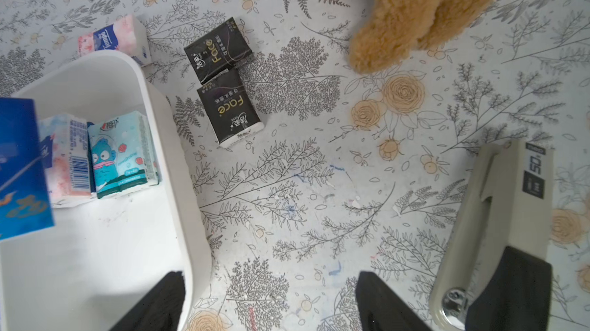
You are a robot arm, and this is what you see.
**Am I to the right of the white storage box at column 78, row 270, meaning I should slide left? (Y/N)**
Y.

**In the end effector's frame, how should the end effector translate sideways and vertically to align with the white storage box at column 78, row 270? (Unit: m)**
It's 0.201 metres to the left and 0.118 metres down.

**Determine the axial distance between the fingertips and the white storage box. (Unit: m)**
Estimated 0.096 metres.

